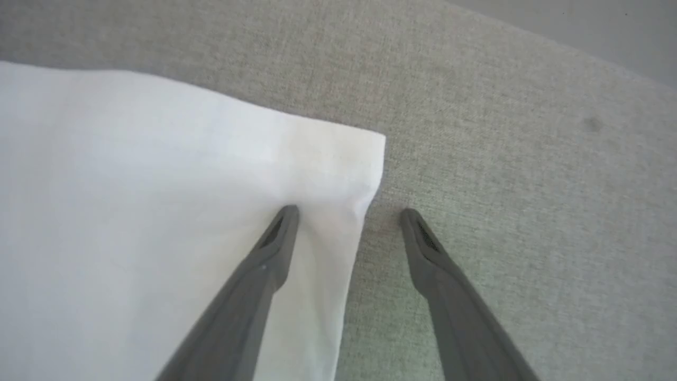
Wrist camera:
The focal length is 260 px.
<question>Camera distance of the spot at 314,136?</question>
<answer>0.103 meters</answer>
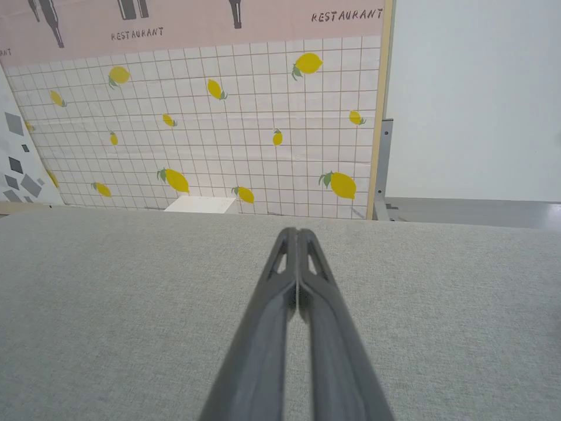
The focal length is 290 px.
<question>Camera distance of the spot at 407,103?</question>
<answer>0.912 meters</answer>
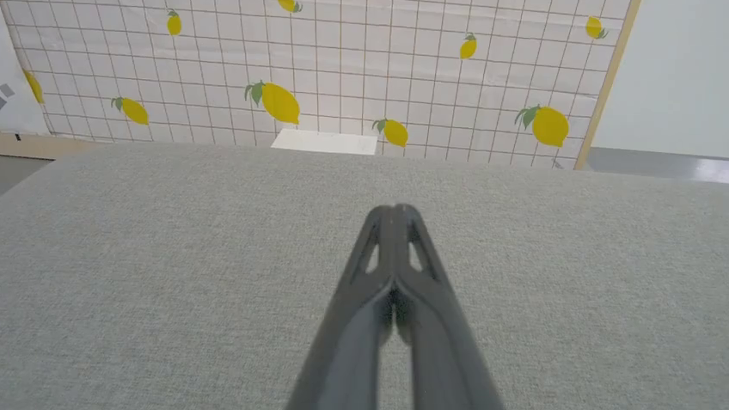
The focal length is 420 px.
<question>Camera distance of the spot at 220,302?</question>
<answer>0.265 meters</answer>
